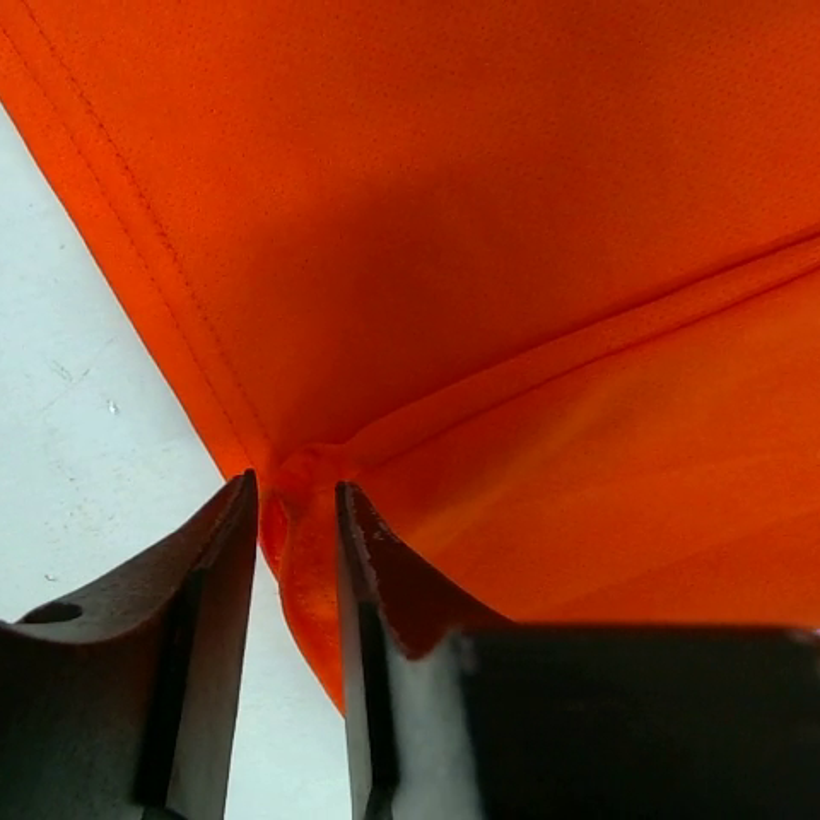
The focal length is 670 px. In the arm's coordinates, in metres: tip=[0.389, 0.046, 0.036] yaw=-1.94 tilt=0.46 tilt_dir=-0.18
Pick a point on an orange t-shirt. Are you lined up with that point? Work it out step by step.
Orange t-shirt: pixel (516, 265)
Where the gripper would land: (308, 447)
Offset right in the picture ≈ 0.048 m
Offset up in the picture ≈ 0.046 m
Picture right, in the arm's axes = (cos(yaw), sin(yaw)) = (cos(-1.94), sin(-1.94)) = (-0.361, -0.933)
Picture up, in the arm's axes = (-sin(yaw), cos(yaw)) = (0.933, -0.361)
Move = offset right × picture right + offset up × picture up = 0.048 × (-0.361, -0.933) + 0.046 × (0.933, -0.361) = (0.026, -0.061) m
Target = tip + move = (0.389, 0.046) + (0.026, -0.061) = (0.415, -0.015) m
Distance to move = √(0.026² + (-0.061)²) = 0.066 m
Lined up (within 0.02 m)? 0.066 ≥ 0.02, so no
